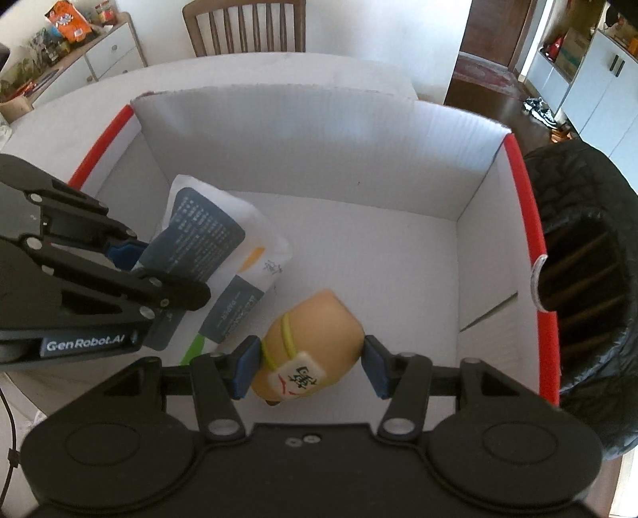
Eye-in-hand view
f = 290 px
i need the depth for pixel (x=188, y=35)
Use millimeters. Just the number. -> 830
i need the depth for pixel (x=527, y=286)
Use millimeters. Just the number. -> 119
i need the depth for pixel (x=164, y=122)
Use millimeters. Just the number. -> 188
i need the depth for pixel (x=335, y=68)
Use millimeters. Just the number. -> 362
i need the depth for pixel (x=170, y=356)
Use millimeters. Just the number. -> 177
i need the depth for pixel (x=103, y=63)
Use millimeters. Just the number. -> 687
